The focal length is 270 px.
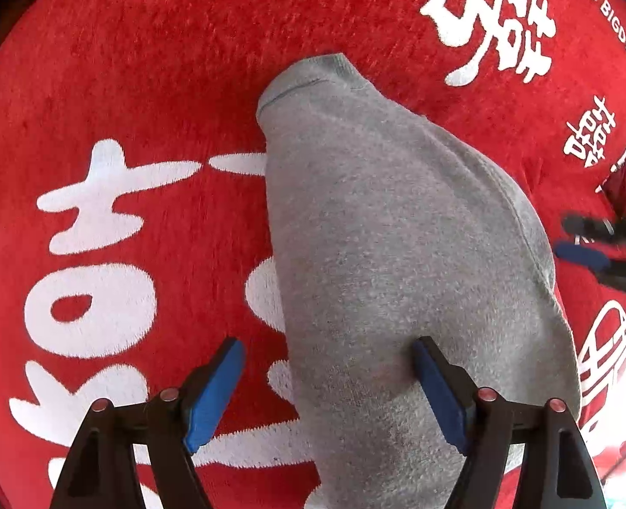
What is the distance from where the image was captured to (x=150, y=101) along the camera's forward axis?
150 millimetres

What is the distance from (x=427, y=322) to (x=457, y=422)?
54 mm

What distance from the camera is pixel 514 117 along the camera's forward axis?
8.31 inches

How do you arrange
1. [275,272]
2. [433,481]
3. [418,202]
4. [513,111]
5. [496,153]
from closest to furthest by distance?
[433,481] → [418,202] → [275,272] → [513,111] → [496,153]

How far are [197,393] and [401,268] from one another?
0.098 metres

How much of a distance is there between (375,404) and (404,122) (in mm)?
161

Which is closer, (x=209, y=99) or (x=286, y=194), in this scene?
(x=286, y=194)

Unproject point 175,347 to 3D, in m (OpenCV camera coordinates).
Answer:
(-0.080, 0.052, 0.131)

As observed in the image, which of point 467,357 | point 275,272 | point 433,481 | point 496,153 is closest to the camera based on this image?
point 433,481

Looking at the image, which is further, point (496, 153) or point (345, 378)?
point (496, 153)

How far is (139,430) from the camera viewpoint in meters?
0.056

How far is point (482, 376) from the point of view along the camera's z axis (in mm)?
102

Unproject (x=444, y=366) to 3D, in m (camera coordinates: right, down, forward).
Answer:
(0.047, 0.040, 0.081)

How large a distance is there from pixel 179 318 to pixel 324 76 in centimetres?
18.3

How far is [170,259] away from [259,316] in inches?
2.73

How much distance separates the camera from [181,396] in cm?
6.9

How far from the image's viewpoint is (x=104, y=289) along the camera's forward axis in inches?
5.36

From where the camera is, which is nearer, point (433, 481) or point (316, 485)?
point (433, 481)

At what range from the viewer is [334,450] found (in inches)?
3.61

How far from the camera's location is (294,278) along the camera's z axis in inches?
4.91

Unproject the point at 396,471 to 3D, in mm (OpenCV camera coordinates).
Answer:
(34, 91, 80)

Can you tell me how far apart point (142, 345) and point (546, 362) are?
0.251 meters

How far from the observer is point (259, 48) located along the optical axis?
0.140m
